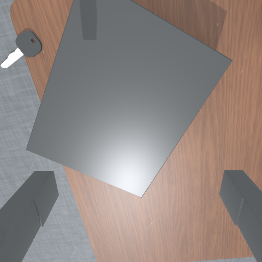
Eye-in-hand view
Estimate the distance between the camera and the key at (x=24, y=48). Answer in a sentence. The estimated depth of the key at (x=24, y=48) from the camera is 20.7 cm.
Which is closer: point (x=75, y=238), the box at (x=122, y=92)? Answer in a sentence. Comparing how far point (x=75, y=238) and the box at (x=122, y=92) are from the camera, the nearer is the box at (x=122, y=92).
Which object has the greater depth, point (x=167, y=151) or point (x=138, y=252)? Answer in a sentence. In this photo, of point (x=167, y=151) and point (x=138, y=252), the more distant one is point (x=138, y=252).
